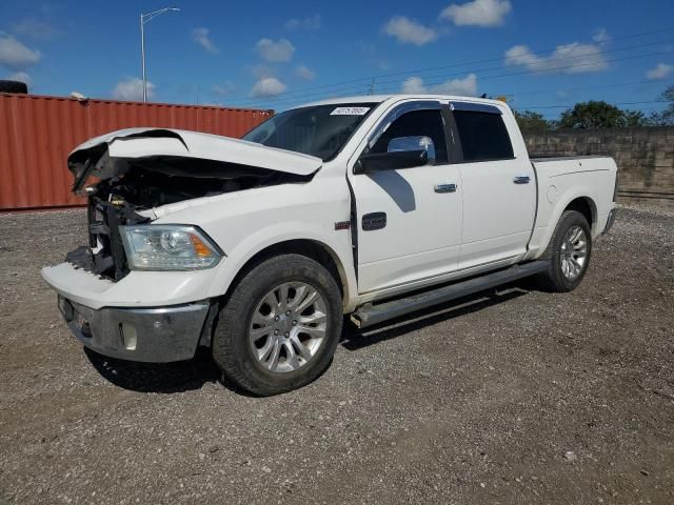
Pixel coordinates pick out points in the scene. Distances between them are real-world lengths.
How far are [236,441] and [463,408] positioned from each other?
138 cm

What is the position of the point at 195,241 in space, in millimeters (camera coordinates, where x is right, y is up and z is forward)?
(-776, 61, 2883)

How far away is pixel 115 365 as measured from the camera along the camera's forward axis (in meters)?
3.78

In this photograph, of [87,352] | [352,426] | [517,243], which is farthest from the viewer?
[517,243]

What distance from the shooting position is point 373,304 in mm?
3930

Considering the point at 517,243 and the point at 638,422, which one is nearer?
the point at 638,422

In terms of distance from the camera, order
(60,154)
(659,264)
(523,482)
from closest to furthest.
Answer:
(523,482) < (659,264) < (60,154)

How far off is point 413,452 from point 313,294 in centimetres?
114

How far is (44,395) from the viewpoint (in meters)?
3.36

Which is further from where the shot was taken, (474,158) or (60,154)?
(60,154)

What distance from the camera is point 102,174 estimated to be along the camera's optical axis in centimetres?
352

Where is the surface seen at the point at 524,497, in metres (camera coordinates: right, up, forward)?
(0.88, -1.14, 2.45)

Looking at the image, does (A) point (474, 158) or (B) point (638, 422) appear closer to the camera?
(B) point (638, 422)

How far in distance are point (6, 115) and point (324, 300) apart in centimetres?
1060

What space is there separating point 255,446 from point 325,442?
1.25 feet

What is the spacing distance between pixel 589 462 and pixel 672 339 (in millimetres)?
2266

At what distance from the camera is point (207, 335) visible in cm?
301

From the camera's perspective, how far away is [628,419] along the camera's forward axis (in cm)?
313

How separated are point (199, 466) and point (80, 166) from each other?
2360 mm

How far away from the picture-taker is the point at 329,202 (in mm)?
3428

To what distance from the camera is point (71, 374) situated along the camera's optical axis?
3650 millimetres

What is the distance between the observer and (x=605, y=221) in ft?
19.5

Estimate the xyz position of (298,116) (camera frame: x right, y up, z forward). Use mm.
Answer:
(-325, 1152, 4449)
